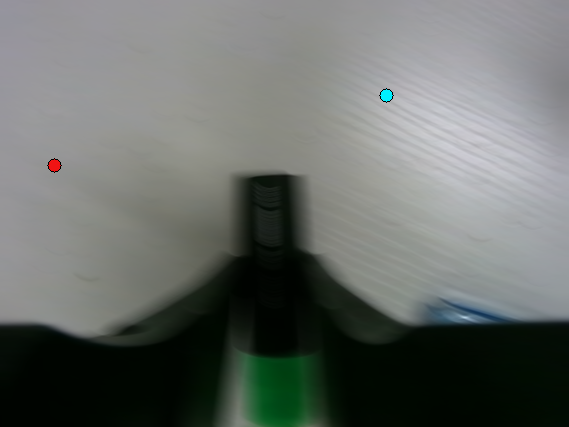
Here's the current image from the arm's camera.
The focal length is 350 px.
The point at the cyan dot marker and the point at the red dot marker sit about 14.7 cm from each other.
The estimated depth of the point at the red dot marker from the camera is 15.6 cm.
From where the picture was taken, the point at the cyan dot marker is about 14.2 cm away.
